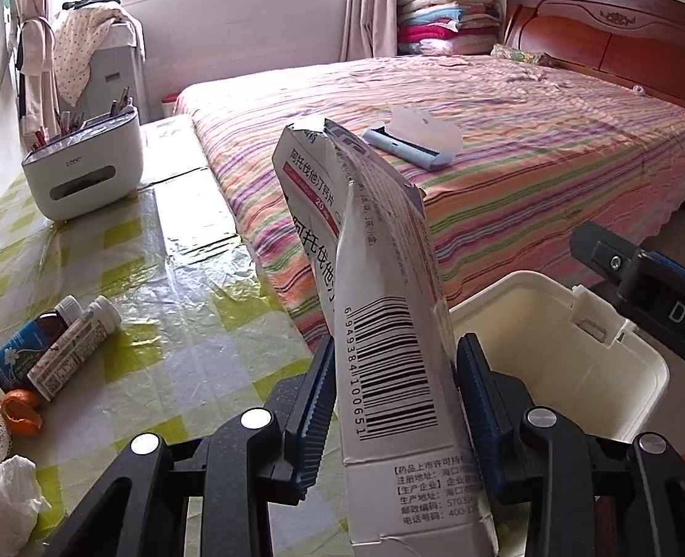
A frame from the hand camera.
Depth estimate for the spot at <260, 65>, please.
~2468 millimeters
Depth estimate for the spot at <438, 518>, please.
~74 millimeters
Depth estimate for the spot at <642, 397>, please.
~216 millimeters
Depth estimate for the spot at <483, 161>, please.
~511 millimeters
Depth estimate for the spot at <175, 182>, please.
~544 millimeters
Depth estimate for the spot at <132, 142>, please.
~470 millimeters
